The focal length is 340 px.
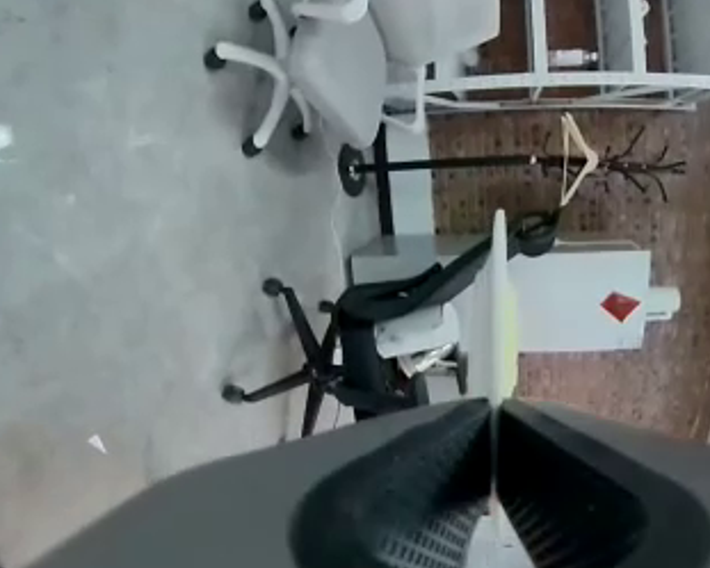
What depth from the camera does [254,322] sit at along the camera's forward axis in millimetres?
1138

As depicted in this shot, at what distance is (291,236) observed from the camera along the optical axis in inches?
51.17

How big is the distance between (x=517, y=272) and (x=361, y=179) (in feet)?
3.053

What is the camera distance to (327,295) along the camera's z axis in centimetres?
152.8

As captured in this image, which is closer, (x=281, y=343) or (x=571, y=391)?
(x=281, y=343)

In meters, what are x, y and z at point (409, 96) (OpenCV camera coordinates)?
(0.171, -0.709, 1.192)

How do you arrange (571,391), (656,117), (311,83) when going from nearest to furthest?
(311,83) < (656,117) < (571,391)

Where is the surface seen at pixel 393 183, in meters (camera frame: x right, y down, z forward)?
(0.204, -0.575, 1.940)

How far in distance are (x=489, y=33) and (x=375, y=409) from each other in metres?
1.230

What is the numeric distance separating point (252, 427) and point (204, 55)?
107.8 cm

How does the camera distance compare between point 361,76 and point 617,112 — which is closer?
point 361,76

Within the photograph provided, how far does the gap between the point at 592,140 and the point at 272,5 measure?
162.9cm

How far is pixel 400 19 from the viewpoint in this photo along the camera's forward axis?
88.2 centimetres

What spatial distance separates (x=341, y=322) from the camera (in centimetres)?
104.8

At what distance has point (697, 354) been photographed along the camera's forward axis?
1.518m

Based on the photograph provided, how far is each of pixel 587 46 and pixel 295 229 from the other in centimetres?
172.2

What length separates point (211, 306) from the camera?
98.4cm

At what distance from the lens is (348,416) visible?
1.746 metres

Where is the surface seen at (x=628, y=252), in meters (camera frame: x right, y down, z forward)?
(1.086, -0.102, 1.084)

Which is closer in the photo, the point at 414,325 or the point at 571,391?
the point at 414,325

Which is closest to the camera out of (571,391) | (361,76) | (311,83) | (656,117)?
(311,83)

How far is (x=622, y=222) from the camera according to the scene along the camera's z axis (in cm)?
149.3

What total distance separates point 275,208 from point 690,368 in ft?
8.593
